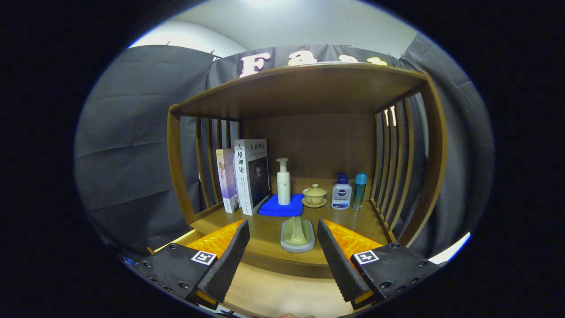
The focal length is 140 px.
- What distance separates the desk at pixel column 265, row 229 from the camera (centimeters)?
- It's 35.2 cm away.
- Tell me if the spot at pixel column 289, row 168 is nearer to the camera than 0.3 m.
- No.
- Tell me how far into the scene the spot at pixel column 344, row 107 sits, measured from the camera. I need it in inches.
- Around 14.9 in.
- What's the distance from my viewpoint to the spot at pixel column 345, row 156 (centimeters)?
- The depth is 49.0 cm.
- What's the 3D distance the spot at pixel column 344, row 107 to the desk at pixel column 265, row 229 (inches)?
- Straight line: 18.3 in.
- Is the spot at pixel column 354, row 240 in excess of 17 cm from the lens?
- No.
